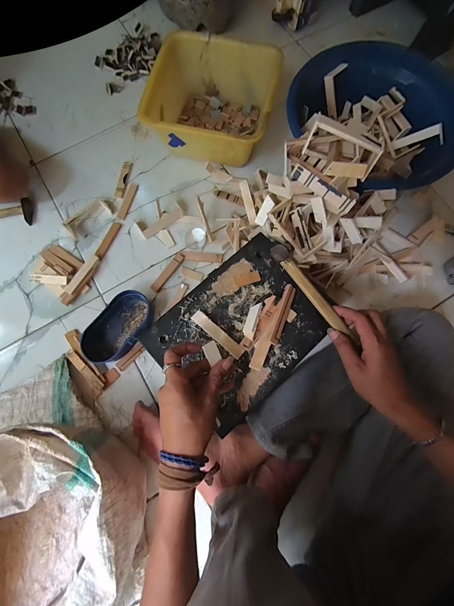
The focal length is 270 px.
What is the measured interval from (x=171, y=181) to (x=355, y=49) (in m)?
0.48

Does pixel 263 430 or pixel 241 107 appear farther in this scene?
pixel 241 107

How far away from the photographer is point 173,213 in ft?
2.03

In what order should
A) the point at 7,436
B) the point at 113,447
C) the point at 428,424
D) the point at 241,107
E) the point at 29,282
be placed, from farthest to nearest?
1. the point at 241,107
2. the point at 29,282
3. the point at 113,447
4. the point at 7,436
5. the point at 428,424

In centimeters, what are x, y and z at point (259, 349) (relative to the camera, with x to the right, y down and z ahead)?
(5.0, 7.1, 41.5)

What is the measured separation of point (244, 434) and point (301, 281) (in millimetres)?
281

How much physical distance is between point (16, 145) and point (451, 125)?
971 millimetres

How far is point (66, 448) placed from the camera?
1.324 feet

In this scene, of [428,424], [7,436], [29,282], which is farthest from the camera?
[29,282]

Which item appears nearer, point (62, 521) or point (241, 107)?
point (62, 521)

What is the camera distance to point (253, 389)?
41.3cm

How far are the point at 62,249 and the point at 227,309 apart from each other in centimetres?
42.4

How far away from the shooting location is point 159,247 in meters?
0.61

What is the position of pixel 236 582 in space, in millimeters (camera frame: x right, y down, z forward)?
(7, 207, 200)

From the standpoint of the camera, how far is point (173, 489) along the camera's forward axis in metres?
0.28

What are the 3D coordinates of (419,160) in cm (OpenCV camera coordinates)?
(43.2, -32.0, 60.8)

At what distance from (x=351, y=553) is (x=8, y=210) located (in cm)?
89.5

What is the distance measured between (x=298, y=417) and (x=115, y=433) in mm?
335

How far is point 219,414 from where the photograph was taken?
16.14 inches

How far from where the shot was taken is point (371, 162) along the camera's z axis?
0.40 meters

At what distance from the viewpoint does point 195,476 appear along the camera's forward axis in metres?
0.29

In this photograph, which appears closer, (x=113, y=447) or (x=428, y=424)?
(x=428, y=424)

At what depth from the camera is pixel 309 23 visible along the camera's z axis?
743 mm
